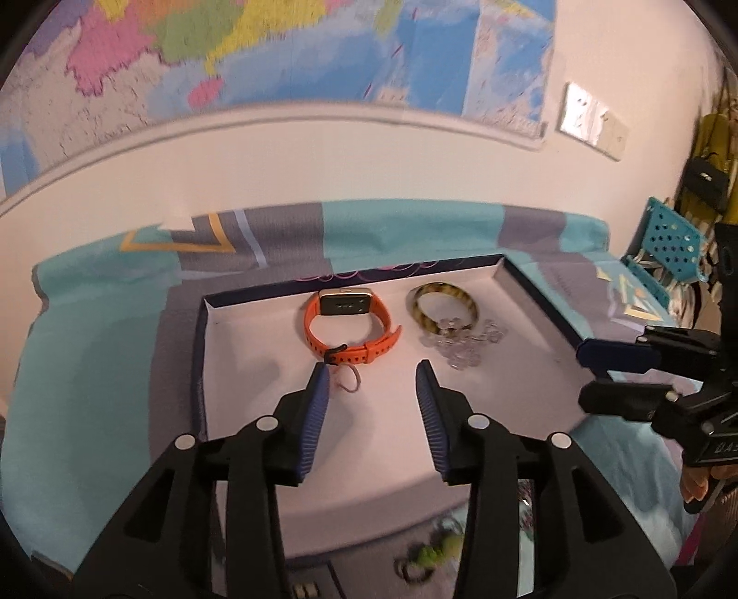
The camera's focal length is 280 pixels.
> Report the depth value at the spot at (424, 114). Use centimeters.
26.0 centimeters.
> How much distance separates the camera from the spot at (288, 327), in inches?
8.5 inches.
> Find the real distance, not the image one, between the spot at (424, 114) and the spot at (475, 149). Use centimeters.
8.6 centimeters.
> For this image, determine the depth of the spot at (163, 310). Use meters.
0.209 meters.
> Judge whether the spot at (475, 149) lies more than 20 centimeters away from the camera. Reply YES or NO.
YES.
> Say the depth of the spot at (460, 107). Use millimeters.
261 millimeters.
